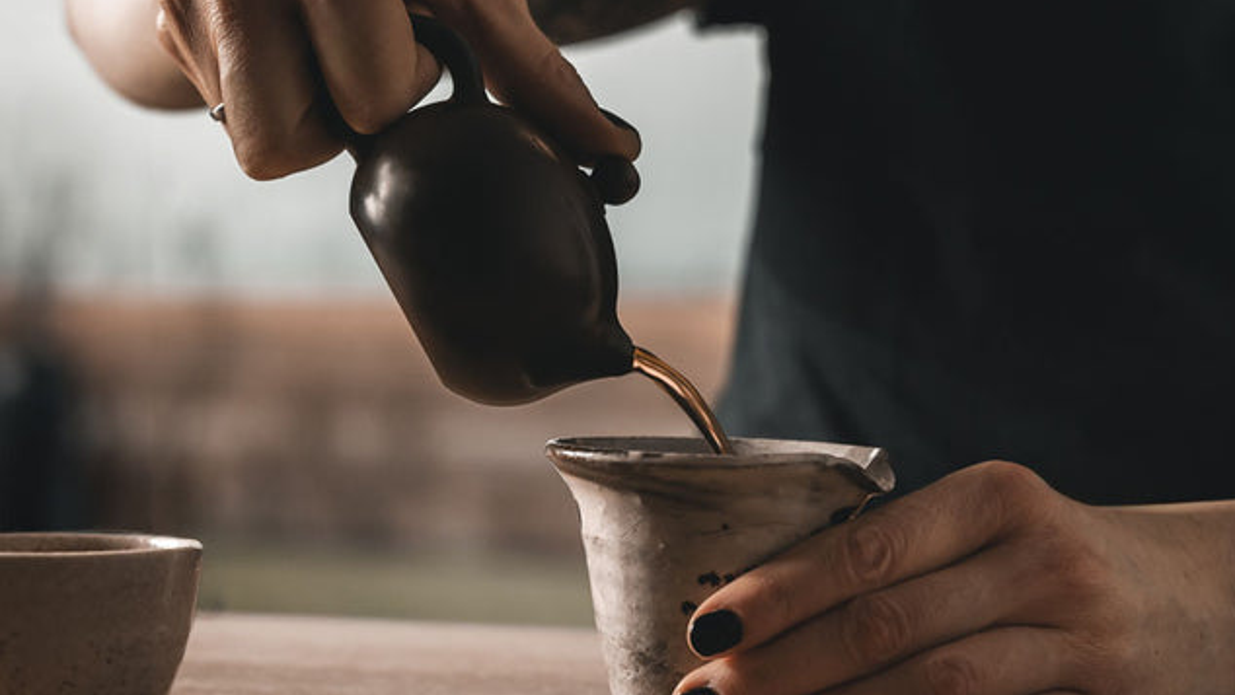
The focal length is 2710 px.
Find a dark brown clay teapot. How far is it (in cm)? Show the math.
Location: (491, 242)
Edge pixels: (413, 16), (565, 382)
Apparent span = √((565 − 413)² + (382 − 16)²) = 396 px
Actual span ≈ 10.5 cm
Depth = focal length × actual span ÷ apparent span = 2710 × 10.5 ÷ 396 = 71.9 cm
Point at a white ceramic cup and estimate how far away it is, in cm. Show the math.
Location: (690, 544)
Edge pixels: (604, 664), (780, 442)
Apparent span = √((780 − 604)² + (664 − 442)²) = 283 px
Actual span ≈ 7.6 cm
Depth = focal length × actual span ÷ apparent span = 2710 × 7.6 ÷ 283 = 72.8 cm
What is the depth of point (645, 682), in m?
0.74
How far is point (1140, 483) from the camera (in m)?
1.02
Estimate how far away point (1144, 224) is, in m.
1.01
